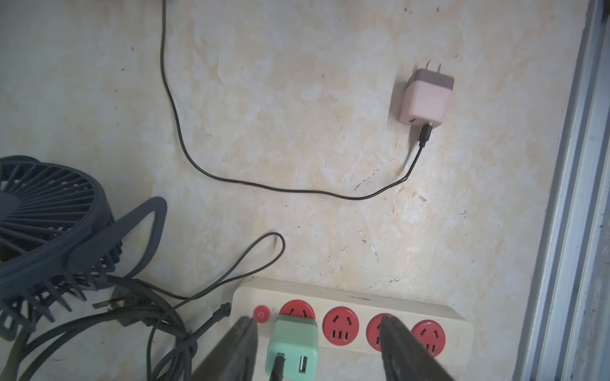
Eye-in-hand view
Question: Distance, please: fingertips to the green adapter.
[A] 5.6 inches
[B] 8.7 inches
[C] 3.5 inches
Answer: C

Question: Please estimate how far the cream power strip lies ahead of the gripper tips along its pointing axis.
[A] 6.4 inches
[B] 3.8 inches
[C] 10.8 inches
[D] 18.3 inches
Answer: B

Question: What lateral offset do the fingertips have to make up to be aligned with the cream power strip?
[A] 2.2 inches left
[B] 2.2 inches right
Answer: B

